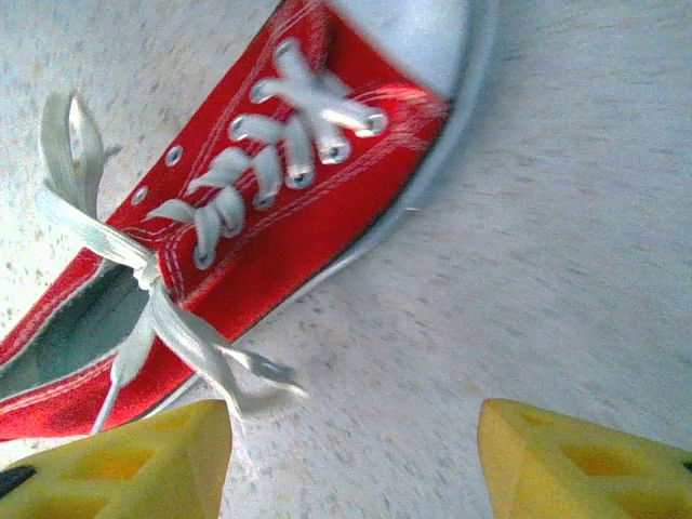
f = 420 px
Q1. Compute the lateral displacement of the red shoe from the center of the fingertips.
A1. 36 millimeters to the left, more or less.

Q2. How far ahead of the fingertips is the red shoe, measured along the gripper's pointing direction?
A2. Approx. 71 millimeters.

